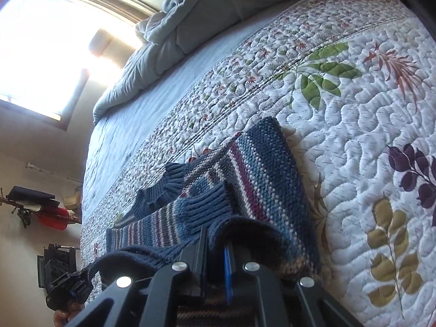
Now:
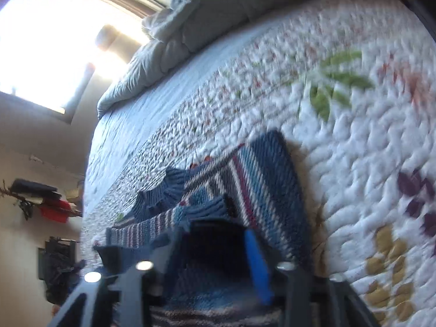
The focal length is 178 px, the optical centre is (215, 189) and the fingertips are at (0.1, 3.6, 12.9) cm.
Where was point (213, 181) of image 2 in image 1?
[212, 171]
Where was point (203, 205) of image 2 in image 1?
[204, 194]
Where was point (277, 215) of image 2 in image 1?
[277, 194]
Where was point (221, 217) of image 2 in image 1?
[222, 203]
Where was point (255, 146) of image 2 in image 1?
[252, 134]
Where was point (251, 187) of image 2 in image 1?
[250, 171]
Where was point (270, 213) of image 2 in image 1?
[270, 192]
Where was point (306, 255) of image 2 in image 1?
[307, 231]
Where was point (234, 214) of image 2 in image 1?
[235, 198]
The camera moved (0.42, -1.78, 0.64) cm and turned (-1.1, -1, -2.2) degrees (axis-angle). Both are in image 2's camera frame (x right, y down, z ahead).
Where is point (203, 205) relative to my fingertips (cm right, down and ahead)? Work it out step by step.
Match in image 1: (204, 194)
Lens distortion: small
Corrected for the turn = (204, 194) rotated by (1.1, 1, 2.2) degrees = (207, 190)
Shift in y = 190 - 205 = -15 px
Pixels from centre = 190 - 189 = 1 px
Depth = (focal length * move down - pixels from centre * move ahead) / shift = (178 * (-1.78) - 1 * 0.64) / (-15) = (-316.84 - 0.64) / (-15) = -317.48 / (-15) = 21.2 cm
Right of the camera = (x - centre x) * depth / focal length = (203 - 215) * 21.2 / 178 = -1.4 cm
Down from the camera = (y - centre y) * depth / focal length = (205 - 189) * 21.2 / 178 = 1.9 cm
From the fingertips = (right, down, depth) - fingertips = (-1.4, 1.9, 21.2) - (0.1, 3.6, 12.9) = (-1.5, -1.7, 8.3) cm
If I closed now, would that point be between the fingertips? no
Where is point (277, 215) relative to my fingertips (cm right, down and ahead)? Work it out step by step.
Match in image 1: (277, 194)
Lens distortion: small
Corrected for the turn = (277, 194) rotated by (1.1, 1, 2.2) degrees = (280, 193)
Shift in y = 193 - 215 = -22 px
Pixels from centre = 193 - 189 = 4 px
Depth = (focal length * move down - pixels from centre * move ahead) / shift = (178 * (-1.78) - 4 * 0.64) / (-22) = (-316.84 - 2.56) / (-22) = -319.4 / (-22) = 14.5 cm
Right of the camera ≈ 5.3 cm
Down from the camera ≈ 2.2 cm
From the fingertips = (right, down, depth) - fingertips = (5.3, 2.2, 14.5) - (0.1, 3.6, 12.9) = (5.2, -1.4, 1.6) cm
If I closed now, would that point be between the fingertips? no
